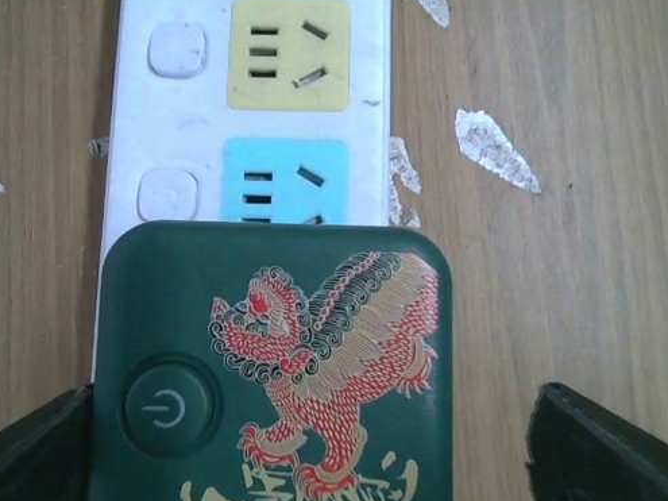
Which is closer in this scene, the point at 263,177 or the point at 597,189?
the point at 263,177

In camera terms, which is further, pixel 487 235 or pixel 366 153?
pixel 487 235

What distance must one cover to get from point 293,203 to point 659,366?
0.422ft

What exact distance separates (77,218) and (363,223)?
9.5cm

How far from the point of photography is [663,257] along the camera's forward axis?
0.18 meters

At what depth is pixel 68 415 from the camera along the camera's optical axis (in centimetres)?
7.9

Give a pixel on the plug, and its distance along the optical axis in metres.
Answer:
[275, 388], 0.080 metres

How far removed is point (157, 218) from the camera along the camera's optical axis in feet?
0.46

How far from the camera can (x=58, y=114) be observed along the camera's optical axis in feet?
0.56

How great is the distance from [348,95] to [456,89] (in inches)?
2.01

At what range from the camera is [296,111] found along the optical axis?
0.14 m

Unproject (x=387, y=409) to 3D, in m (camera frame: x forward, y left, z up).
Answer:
(0.081, -0.008, -0.024)

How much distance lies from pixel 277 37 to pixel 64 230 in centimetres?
9.2

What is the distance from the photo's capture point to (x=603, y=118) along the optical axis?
0.18m

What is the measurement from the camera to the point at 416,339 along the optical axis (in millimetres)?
82

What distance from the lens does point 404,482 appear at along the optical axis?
8.0cm

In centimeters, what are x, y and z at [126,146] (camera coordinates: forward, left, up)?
(14.1, 5.7, 2.8)

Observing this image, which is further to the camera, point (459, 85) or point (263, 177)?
point (459, 85)
